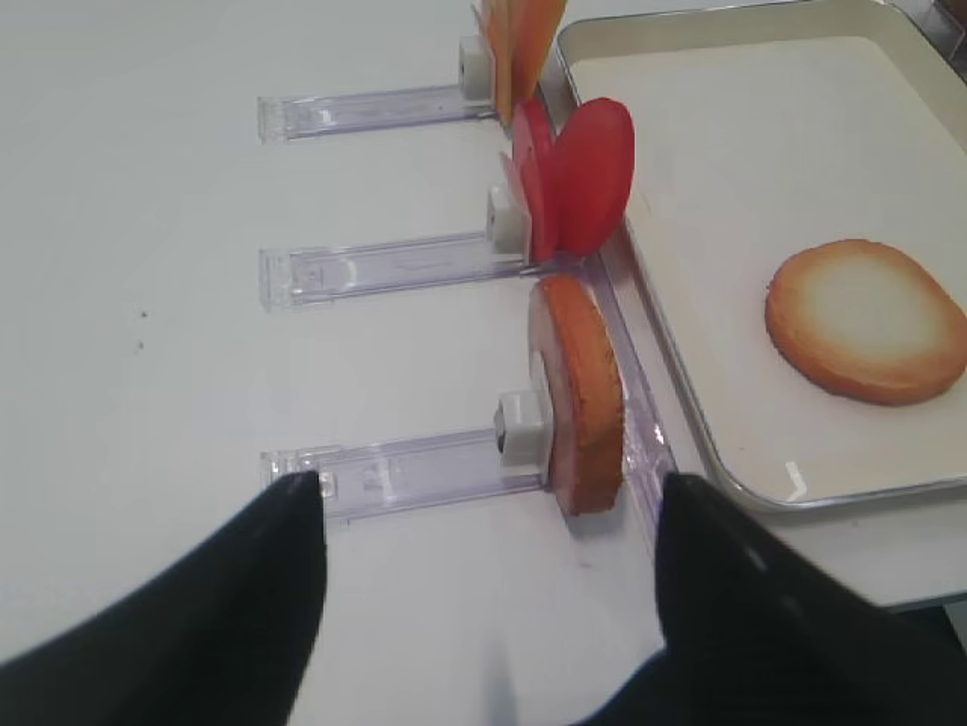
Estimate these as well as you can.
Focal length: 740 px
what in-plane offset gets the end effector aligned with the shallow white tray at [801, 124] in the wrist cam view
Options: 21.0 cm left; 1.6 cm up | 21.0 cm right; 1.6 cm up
21.0 cm right; 1.6 cm up

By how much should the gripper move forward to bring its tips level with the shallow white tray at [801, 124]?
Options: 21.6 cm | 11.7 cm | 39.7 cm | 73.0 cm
39.7 cm

